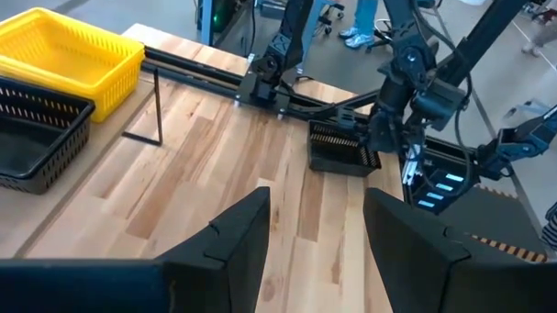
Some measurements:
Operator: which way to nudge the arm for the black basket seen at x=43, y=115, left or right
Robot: left
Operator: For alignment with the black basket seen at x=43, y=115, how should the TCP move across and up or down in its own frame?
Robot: left: 316 mm, down: 26 mm
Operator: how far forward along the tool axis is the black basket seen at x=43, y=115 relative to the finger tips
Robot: 251 mm
